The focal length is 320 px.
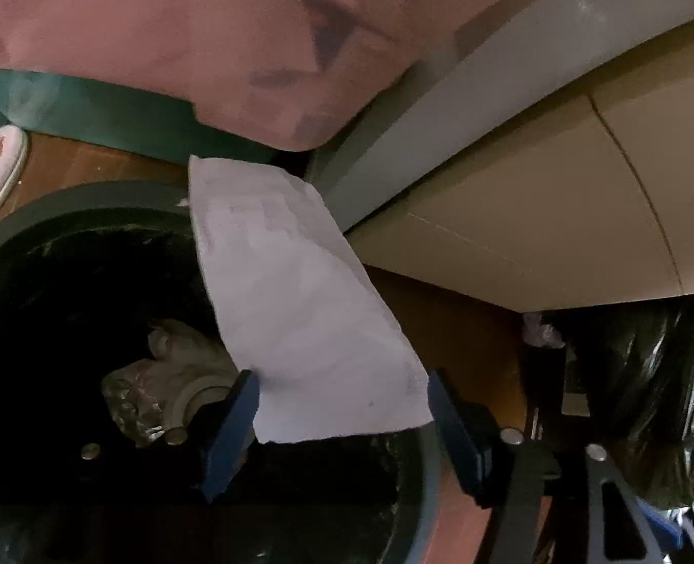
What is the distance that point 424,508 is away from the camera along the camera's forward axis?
0.394ft

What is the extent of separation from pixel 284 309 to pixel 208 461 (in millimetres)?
61

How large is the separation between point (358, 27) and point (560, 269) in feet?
1.136

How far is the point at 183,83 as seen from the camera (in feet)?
0.228

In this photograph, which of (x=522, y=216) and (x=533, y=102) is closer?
(x=533, y=102)

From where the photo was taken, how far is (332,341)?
4.63 inches

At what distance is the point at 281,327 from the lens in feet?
0.371

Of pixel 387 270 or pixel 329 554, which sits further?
pixel 387 270

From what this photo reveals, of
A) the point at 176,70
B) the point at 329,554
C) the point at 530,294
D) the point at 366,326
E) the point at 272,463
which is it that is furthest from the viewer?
the point at 530,294

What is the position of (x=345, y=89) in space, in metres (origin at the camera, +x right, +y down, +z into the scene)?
(0.000, -0.050, 0.071)

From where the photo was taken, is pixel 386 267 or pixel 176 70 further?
pixel 386 267

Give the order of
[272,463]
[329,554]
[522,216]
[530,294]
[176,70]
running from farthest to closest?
[530,294] → [272,463] → [522,216] → [329,554] → [176,70]

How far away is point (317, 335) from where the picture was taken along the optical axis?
0.116 metres

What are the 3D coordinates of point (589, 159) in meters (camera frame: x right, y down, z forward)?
(0.138, -0.071, 0.129)

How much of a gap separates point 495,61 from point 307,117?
4.01 inches

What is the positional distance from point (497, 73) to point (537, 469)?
16.2 centimetres

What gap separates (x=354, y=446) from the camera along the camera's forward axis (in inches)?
6.65

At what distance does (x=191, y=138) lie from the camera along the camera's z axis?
0.318 m

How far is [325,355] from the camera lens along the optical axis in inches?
4.65

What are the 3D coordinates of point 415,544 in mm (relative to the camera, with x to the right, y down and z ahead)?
(36, 132, 115)

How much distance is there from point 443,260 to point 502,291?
0.142m

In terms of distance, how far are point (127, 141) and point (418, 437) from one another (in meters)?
0.454

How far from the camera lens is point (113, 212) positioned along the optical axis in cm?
8.9
